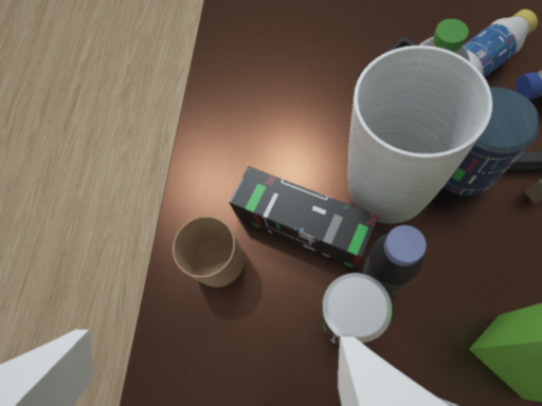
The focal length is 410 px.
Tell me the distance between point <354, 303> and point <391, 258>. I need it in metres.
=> 0.048
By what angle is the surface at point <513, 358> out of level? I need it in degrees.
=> 90
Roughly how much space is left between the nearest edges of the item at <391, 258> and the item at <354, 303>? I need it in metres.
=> 0.013
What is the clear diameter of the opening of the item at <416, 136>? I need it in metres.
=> 0.101
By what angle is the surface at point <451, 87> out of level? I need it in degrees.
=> 90
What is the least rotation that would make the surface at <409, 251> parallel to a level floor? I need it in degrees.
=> 0
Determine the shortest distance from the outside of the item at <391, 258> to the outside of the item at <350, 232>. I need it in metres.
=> 0.005
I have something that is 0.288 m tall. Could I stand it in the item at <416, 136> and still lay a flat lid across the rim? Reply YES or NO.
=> NO.
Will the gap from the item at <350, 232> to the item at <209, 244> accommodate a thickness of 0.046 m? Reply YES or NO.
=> NO.
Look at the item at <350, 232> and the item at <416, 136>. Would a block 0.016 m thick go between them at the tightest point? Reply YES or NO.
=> NO.
